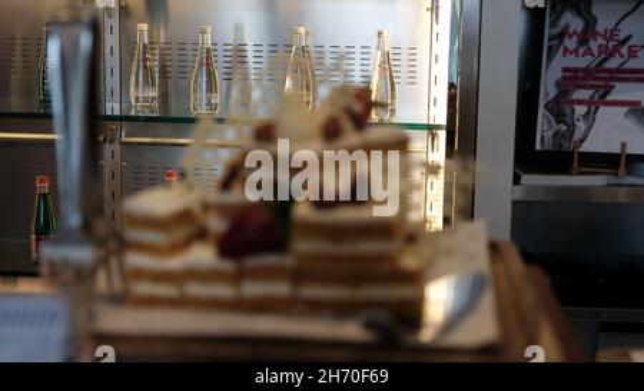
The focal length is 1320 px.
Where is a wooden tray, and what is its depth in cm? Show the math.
Location: (216, 343)
Edges: (88, 347), (560, 317)
Size in pixels = √((560 − 88)² + (347 − 317)²) = 473 px
Actual size ≈ 40.9 cm
Distance from the camera = focal length × actual size / size in pixels = 1320 × 40.9 / 473 = 114.1 cm
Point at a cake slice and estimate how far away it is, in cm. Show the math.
Location: (161, 221)
Edges: (123, 232), (199, 208)
Size in pixels = √((199 − 123)² + (232 − 208)²) = 80 px
Actual size ≈ 7.1 cm
Distance from the camera = focal length × actual size / size in pixels = 1320 × 7.1 / 80 = 117.2 cm
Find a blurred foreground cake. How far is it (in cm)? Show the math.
Location: (281, 231)
Edges: (126, 259), (404, 208)
Size in pixels = √((404 − 126)² + (259 − 208)²) = 283 px
Actual size ≈ 24.9 cm
Distance from the camera = focal length × actual size / size in pixels = 1320 × 24.9 / 283 = 116.1 cm
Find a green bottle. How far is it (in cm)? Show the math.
Location: (42, 216)
Edges: (36, 262), (45, 175)
Size in pixels = √((45 − 36)² + (262 − 175)²) = 87 px
Actual size ≈ 19.0 cm
Distance from the camera = focal length × actual size / size in pixels = 1320 × 19.0 / 87 = 288.3 cm
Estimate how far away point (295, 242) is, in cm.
116.1
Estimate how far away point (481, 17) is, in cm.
251.5
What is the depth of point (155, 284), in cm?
116.7
